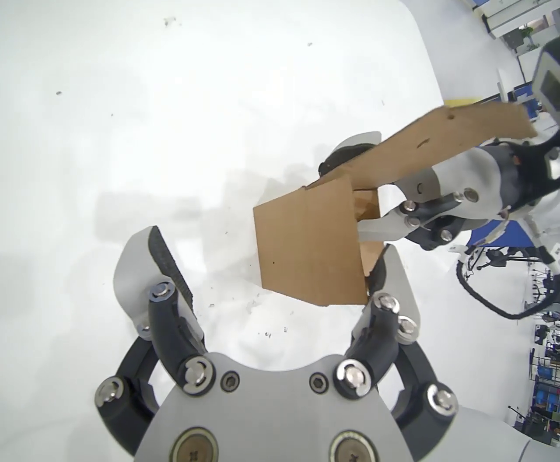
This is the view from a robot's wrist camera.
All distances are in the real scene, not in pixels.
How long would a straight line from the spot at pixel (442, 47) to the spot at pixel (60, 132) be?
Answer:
436.9 centimetres
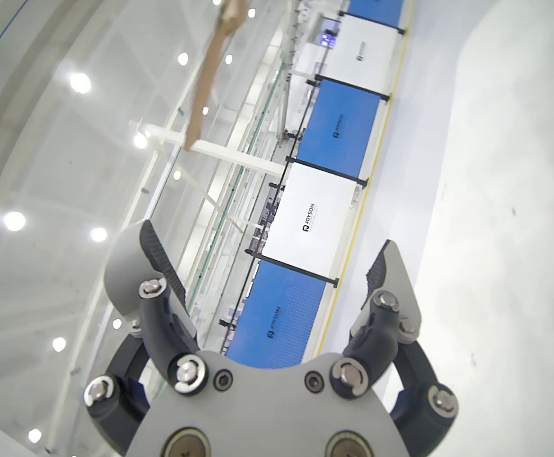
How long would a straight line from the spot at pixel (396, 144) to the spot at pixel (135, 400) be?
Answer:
294.4 centimetres
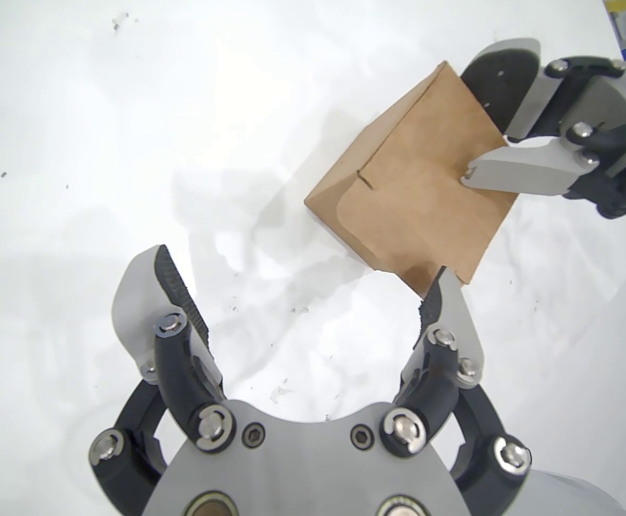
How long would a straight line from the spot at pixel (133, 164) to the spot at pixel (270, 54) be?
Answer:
11.9 centimetres
